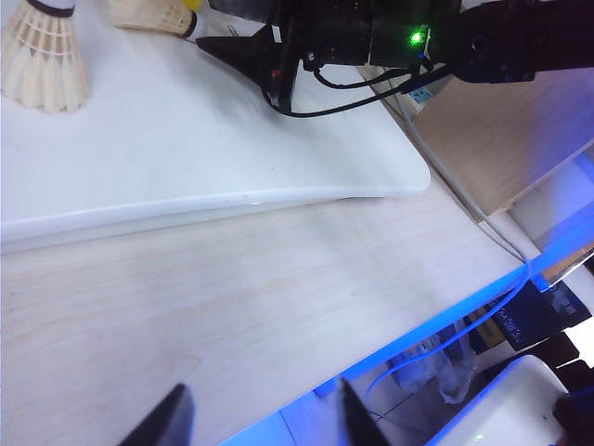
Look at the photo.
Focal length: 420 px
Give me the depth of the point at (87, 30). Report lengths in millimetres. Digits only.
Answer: 356
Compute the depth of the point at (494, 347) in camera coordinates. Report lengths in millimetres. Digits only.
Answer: 1435
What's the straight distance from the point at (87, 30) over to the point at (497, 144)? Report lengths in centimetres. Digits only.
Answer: 53.1
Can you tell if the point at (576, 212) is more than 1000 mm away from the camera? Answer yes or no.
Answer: no
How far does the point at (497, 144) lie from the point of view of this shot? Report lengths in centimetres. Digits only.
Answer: 61.5
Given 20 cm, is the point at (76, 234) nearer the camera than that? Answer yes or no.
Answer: no
